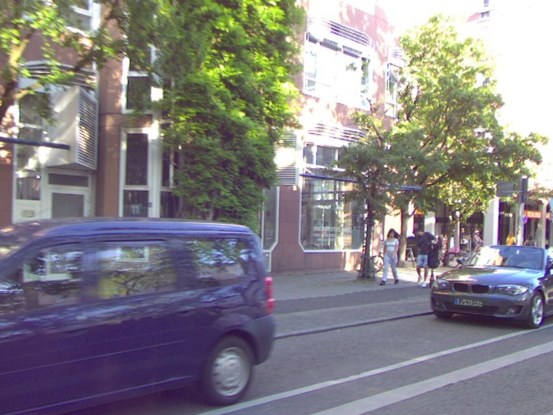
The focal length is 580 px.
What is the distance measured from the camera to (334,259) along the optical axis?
69.2 ft

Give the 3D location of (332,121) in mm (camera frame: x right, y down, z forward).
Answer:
(1912, -2920, 21006)

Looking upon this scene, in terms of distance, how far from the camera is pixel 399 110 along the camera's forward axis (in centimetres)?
2679

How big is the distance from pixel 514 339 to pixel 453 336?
793 mm

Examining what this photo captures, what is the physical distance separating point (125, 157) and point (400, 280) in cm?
931

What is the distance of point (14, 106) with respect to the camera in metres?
12.4

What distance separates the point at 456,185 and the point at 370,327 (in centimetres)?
2273

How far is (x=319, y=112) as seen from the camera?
20474 mm

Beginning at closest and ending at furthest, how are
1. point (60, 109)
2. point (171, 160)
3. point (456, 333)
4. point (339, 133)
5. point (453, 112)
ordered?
point (456, 333) → point (60, 109) → point (171, 160) → point (339, 133) → point (453, 112)

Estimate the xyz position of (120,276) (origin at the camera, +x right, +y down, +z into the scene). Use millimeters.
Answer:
(-1523, 636, 5437)

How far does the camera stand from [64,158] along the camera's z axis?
12.3 metres

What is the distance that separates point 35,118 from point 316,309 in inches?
311

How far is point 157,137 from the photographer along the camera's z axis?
44.5 feet

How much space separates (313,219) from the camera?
25.4 meters

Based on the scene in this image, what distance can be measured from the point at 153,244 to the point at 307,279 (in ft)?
41.8

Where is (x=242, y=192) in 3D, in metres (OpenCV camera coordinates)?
(-0.91, -0.38, 15.01)

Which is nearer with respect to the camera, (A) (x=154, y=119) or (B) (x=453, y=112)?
(A) (x=154, y=119)

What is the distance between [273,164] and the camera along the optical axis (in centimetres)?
1538

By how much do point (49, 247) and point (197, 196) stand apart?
30.6 feet

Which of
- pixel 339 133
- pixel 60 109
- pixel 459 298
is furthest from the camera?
pixel 339 133

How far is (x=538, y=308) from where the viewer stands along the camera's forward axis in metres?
10.2

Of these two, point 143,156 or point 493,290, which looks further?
point 143,156
